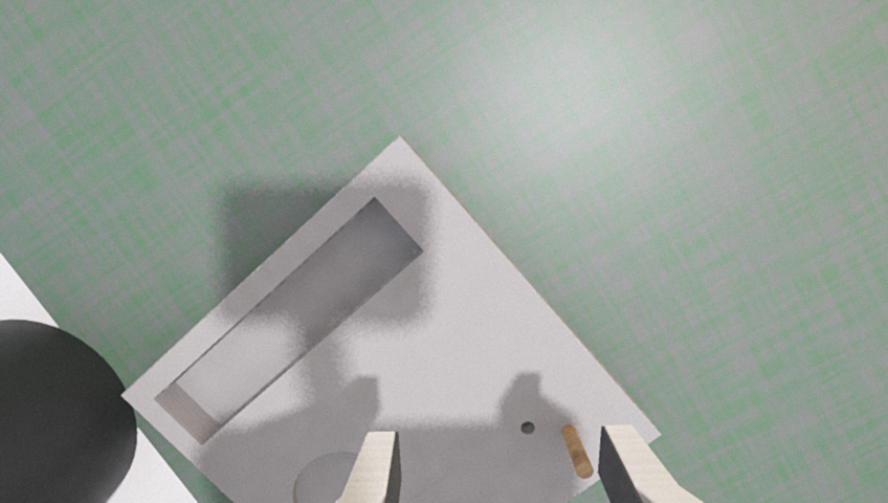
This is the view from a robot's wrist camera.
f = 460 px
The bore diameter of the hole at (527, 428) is 0.5 centimetres.
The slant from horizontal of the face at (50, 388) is 85°.
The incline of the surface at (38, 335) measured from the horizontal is 83°.
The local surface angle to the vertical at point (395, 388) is 90°.
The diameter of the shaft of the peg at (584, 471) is 0.5 centimetres.
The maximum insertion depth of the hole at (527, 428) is 0.5 centimetres.
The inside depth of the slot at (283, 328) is 1.3 centimetres.
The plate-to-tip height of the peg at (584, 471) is 2.1 centimetres.
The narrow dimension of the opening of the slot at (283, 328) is 2.3 centimetres.
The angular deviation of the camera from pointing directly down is 11°.
